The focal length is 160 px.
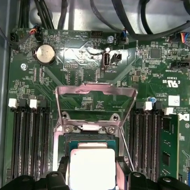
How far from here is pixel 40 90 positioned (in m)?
0.17

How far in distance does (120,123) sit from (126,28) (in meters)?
0.10

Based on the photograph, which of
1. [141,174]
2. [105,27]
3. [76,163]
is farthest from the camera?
[105,27]

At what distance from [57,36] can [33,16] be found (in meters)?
0.05

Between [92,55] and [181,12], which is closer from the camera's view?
[92,55]

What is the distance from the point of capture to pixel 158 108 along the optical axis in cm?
16.3

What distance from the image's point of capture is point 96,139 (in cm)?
15.8

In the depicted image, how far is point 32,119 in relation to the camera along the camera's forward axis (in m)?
0.16

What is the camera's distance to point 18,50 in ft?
0.55

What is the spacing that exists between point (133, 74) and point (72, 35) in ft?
0.27

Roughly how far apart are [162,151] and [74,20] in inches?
7.06

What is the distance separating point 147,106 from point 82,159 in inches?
3.26

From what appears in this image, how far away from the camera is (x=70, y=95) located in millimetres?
171

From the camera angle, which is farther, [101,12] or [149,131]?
[101,12]

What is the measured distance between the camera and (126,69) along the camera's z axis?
0.18 meters

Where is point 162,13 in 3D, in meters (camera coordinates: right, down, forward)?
(0.083, -0.101, 0.201)

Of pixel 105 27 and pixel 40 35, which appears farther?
pixel 105 27

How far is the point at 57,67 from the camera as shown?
0.563 feet

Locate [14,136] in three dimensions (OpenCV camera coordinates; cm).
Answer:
(-8.6, 4.4, 16.0)

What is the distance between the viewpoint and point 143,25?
19.3cm

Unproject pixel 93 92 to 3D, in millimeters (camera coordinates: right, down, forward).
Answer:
(-2, -2, 174)

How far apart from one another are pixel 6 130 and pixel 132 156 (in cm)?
13.9

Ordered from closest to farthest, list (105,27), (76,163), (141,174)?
(141,174) < (76,163) < (105,27)
